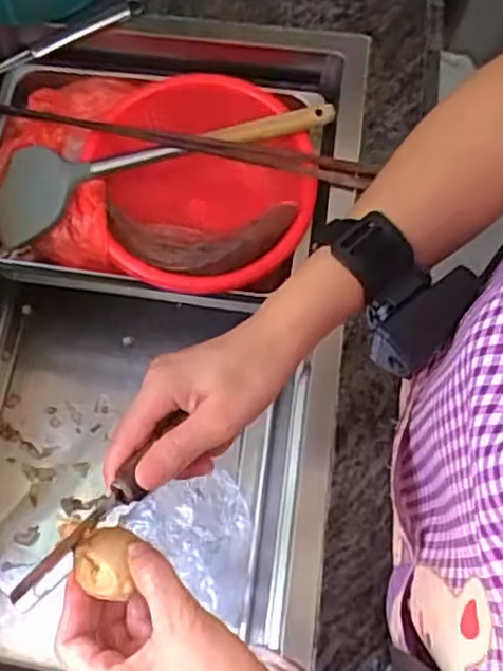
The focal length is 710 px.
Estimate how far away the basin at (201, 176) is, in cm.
72.1
